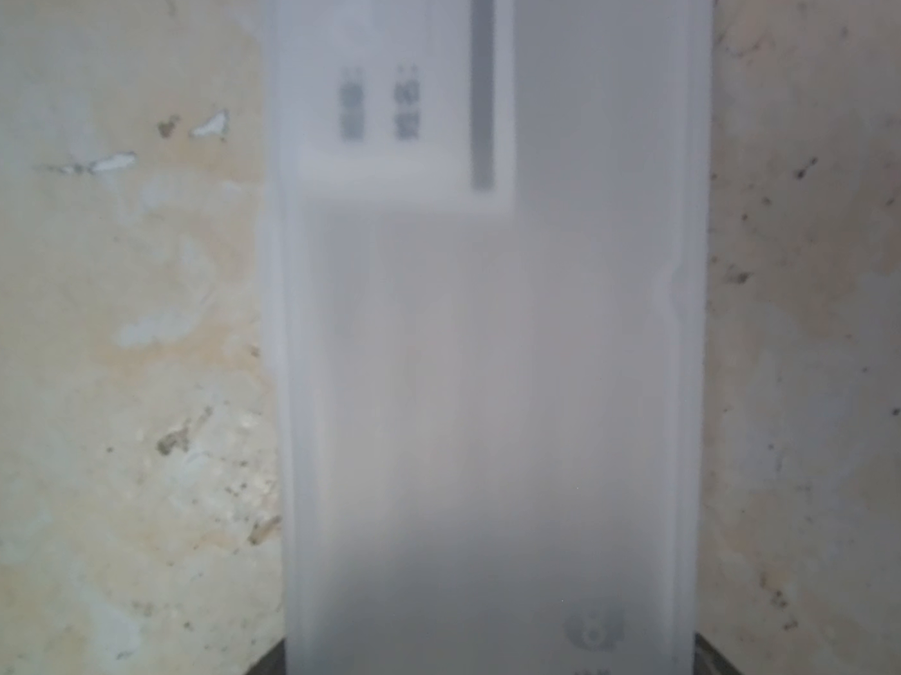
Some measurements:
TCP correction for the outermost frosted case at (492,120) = Left: 0.0 inches, then up: 3.7 inches
